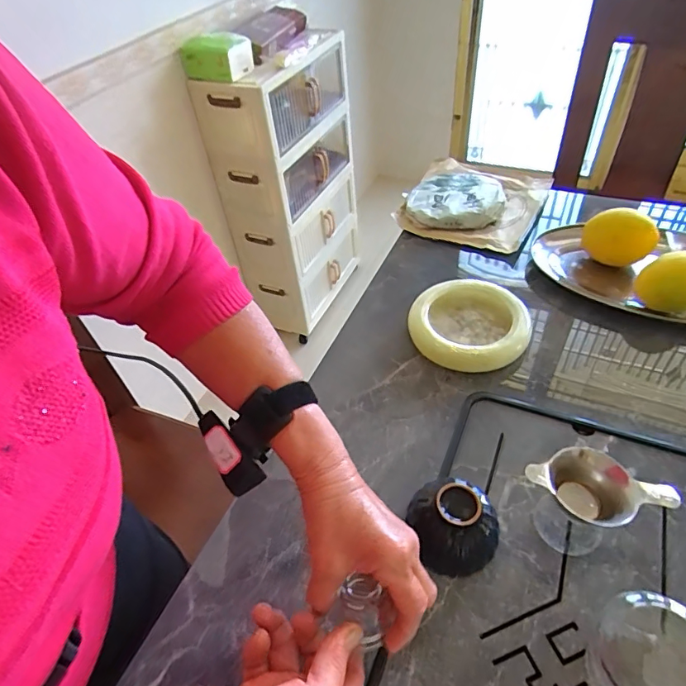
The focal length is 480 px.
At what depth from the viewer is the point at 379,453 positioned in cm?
53.7

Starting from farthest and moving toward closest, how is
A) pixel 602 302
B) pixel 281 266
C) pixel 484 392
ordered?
pixel 281 266 > pixel 602 302 > pixel 484 392

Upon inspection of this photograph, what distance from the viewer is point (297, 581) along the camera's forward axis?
1.482ft

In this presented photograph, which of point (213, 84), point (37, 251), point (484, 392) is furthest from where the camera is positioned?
point (213, 84)

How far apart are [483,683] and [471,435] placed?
0.777 feet

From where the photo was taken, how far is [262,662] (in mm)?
355

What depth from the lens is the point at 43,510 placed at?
0.202 meters

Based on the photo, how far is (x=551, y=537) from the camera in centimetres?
46.0

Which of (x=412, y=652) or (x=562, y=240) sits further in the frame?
(x=562, y=240)

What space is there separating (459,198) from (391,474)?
524 millimetres

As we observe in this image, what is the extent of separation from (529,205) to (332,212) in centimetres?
87.6

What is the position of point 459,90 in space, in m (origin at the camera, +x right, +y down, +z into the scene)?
(0.581, -1.254, 2.387)

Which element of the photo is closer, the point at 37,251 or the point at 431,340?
the point at 37,251

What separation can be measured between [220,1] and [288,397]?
4.074 ft

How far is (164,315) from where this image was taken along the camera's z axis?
0.373 meters

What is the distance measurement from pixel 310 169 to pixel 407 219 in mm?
772

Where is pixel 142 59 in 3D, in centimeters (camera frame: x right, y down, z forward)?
(-43.4, -61.3, 104.0)

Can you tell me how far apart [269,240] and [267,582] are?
1.137 meters

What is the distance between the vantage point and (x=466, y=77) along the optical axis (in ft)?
7.511

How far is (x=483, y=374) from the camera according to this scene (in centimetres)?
59.8

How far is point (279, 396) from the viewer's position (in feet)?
1.245

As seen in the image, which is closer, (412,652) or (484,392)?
(412,652)

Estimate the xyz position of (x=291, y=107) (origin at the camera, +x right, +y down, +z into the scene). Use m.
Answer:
(-0.142, -0.648, 1.324)
